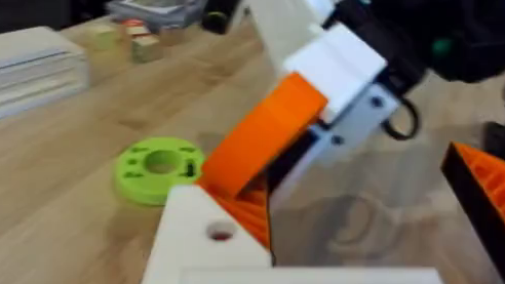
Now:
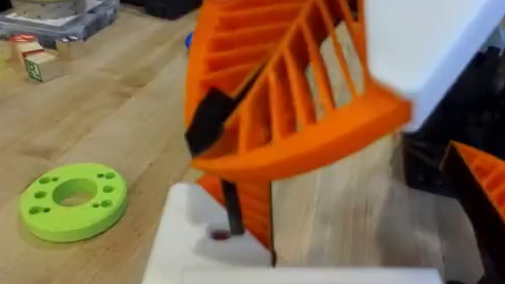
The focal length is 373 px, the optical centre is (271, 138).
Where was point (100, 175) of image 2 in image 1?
[183, 149]
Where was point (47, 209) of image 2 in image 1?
[138, 175]
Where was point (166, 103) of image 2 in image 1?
[249, 94]
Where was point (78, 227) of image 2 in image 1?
[161, 194]
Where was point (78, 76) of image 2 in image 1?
[174, 60]
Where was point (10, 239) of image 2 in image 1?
[104, 195]
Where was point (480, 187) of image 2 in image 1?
on the gripper
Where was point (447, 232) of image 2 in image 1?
out of view
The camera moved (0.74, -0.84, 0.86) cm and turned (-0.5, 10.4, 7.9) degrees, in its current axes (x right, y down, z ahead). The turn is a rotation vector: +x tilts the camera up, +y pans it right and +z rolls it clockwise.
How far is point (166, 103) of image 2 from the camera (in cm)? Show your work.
Same point in image 1: (249, 94)
Lens distortion: small
With the camera's turn undone = (249, 94) rotated by (0.5, -10.4, -7.9) degrees = (173, 98)
Shift in x = 173 − 166 = 7 px, too small to triangulate
Depth ≈ 52.4 cm
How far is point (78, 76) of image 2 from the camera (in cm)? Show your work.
Same point in image 1: (174, 60)
Lens distortion: small
With the camera's turn undone = (174, 60) rotated by (0.5, -10.4, -7.9) degrees = (86, 71)
Shift in x = 86 − 78 = 8 px, too small to triangulate
Depth ≈ 55.4 cm
